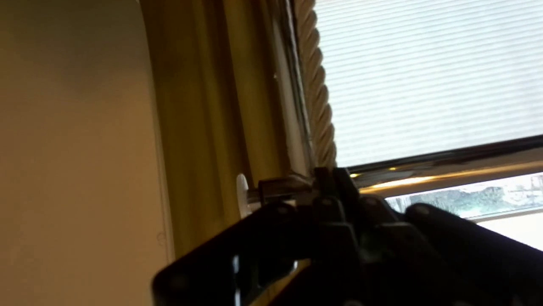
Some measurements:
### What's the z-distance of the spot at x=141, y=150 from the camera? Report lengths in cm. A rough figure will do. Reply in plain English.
115 centimetres.

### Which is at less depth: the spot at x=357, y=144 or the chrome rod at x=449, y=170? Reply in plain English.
Closer: the chrome rod at x=449, y=170

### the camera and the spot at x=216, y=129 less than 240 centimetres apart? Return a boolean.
True

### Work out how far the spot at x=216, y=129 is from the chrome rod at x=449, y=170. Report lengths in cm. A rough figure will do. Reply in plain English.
Looks like 83 centimetres.

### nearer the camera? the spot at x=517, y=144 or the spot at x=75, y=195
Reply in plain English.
The spot at x=517, y=144 is nearer the lens.

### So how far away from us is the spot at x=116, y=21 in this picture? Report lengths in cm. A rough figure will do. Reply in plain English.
It's 120 centimetres away.

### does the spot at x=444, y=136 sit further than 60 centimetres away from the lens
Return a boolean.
True

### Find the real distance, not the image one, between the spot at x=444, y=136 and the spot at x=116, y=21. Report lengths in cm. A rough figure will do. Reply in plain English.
My estimate is 127 centimetres.

